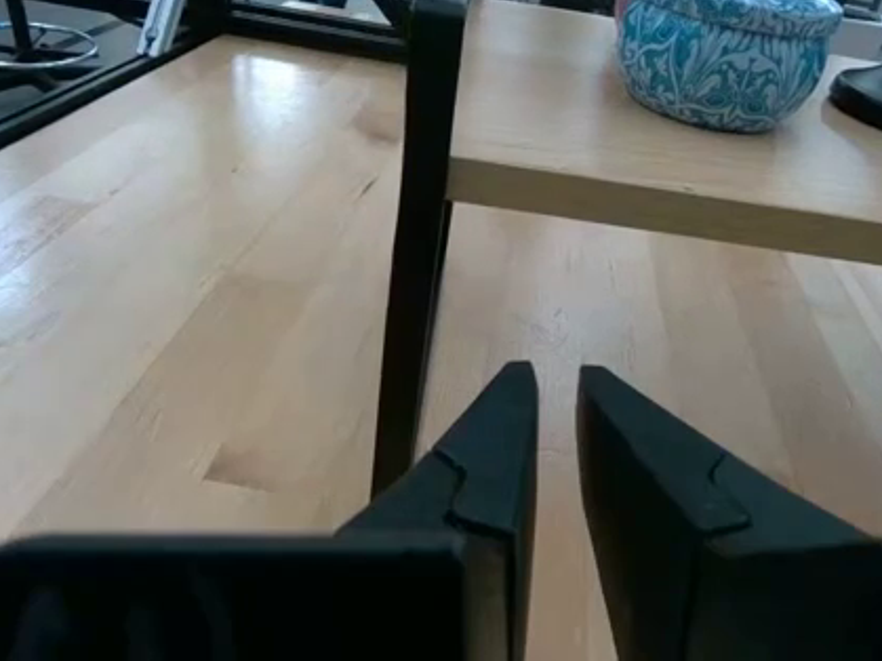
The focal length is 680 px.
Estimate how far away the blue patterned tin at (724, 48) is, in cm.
19.5
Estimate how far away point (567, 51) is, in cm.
25.4
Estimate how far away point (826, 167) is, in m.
0.188
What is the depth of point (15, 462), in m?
0.237
